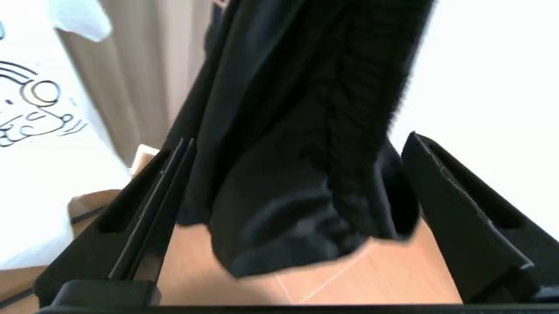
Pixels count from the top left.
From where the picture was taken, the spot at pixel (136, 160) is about 1197 millimetres away.
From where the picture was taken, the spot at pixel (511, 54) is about 977 millimetres away.
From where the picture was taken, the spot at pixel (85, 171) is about 670 millimetres away.
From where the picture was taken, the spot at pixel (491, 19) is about 985 millimetres away.
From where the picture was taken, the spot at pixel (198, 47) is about 860 millimetres away.
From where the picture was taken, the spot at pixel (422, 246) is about 1425 millimetres away.
